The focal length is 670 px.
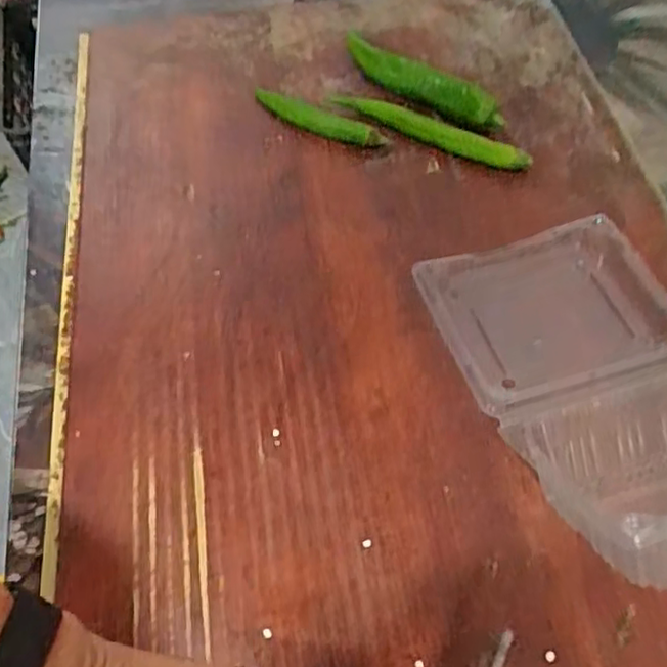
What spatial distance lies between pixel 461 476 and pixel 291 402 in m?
0.105

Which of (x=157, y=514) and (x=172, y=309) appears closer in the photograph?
(x=157, y=514)

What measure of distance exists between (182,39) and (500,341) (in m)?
0.404

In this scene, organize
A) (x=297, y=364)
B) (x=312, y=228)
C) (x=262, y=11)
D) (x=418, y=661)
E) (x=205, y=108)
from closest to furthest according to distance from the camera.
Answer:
(x=418, y=661) → (x=297, y=364) → (x=312, y=228) → (x=205, y=108) → (x=262, y=11)

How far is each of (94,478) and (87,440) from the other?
0.083 feet

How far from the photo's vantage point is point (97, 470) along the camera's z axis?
1.224 ft

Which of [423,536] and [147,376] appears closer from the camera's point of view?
[423,536]

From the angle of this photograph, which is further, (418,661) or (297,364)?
(297,364)

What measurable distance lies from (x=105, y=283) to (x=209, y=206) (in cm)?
9.6

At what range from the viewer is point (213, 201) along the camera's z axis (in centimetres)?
49.5

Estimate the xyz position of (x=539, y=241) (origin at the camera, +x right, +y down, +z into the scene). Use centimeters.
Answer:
(13.6, -6.0, 44.4)

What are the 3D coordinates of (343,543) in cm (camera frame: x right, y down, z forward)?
(0.5, 10.7, 34.4)

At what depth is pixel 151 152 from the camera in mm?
529

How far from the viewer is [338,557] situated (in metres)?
0.341

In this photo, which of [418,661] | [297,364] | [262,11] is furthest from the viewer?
[262,11]

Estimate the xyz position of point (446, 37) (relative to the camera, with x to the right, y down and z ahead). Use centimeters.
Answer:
(9.9, -26.0, 59.3)

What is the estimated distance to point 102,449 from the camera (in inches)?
15.00

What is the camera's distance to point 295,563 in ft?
1.117

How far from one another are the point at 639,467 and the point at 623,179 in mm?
235

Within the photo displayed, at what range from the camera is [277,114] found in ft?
1.735

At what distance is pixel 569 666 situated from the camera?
30.9 cm

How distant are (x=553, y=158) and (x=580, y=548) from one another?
29.6 centimetres

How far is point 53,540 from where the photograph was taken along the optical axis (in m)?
0.354
